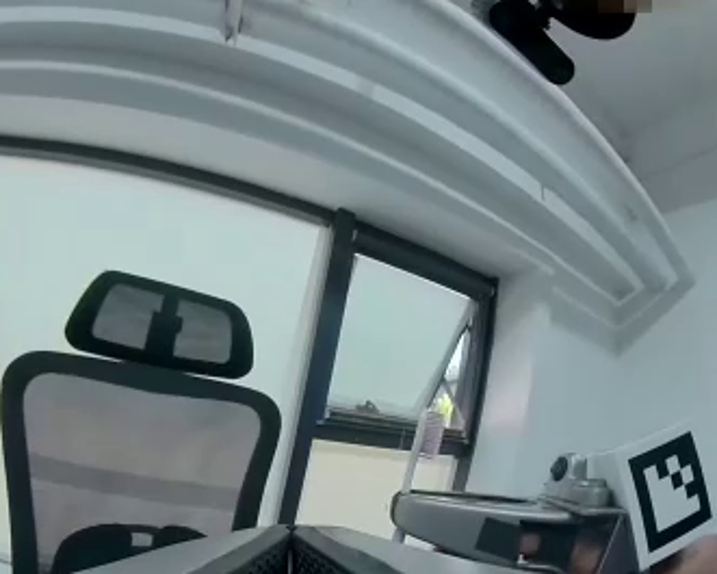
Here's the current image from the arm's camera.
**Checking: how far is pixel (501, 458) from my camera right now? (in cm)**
Roughly 140.9 cm.

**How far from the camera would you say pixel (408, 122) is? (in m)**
Estimated at 1.263 m.

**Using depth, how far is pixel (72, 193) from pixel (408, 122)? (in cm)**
It's about 134.9 cm.

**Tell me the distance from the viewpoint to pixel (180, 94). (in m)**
Estimated at 0.989 m.

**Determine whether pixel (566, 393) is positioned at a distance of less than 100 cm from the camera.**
No.

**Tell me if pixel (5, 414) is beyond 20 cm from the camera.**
Yes.

